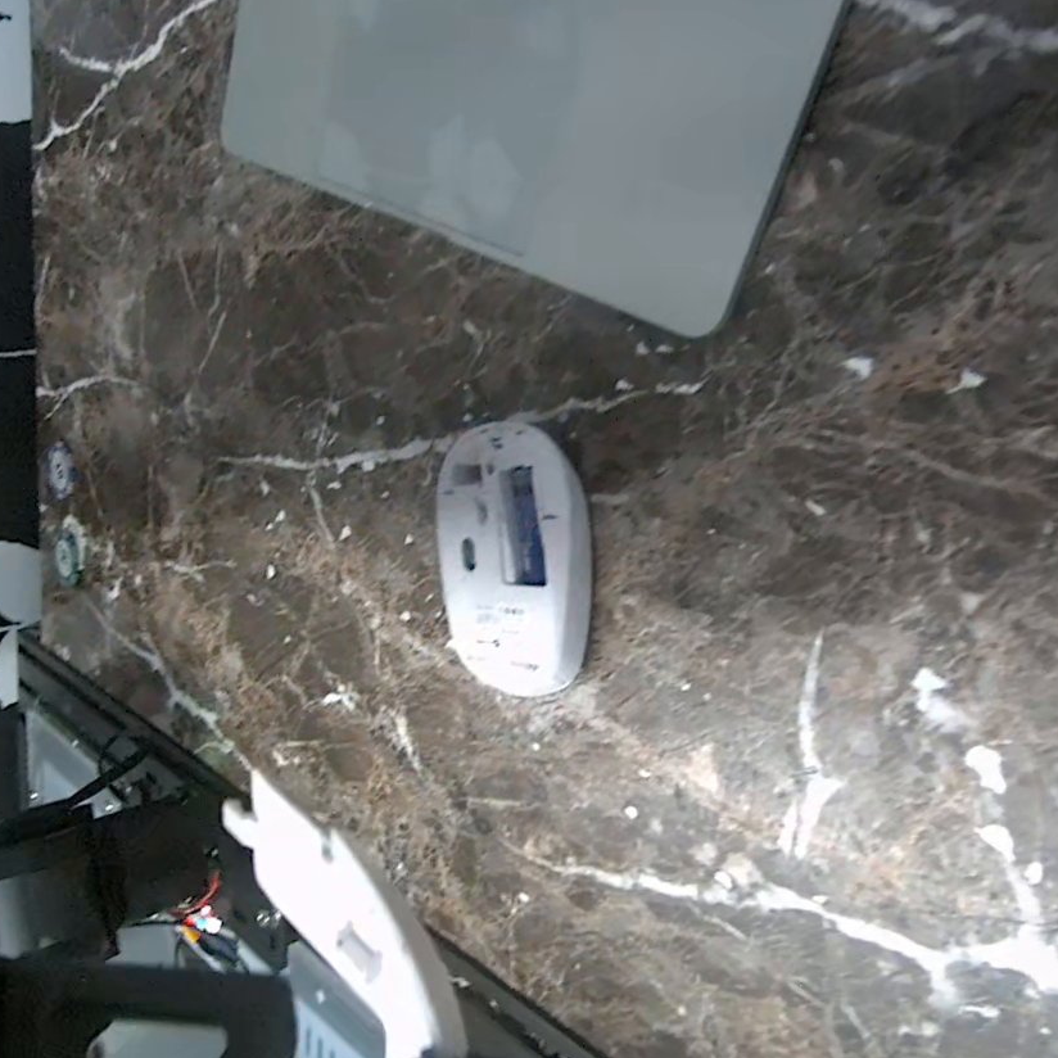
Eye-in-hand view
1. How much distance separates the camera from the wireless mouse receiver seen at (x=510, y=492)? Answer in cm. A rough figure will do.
32 cm
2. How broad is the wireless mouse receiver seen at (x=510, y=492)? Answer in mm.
59 mm
